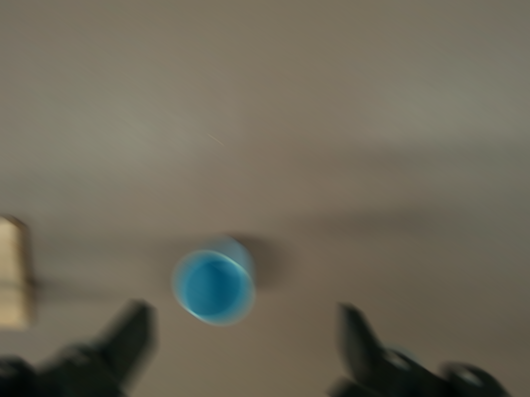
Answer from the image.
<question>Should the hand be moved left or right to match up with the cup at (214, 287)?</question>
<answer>left</answer>
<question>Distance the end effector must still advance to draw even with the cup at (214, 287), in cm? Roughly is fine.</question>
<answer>roughly 25 cm</answer>
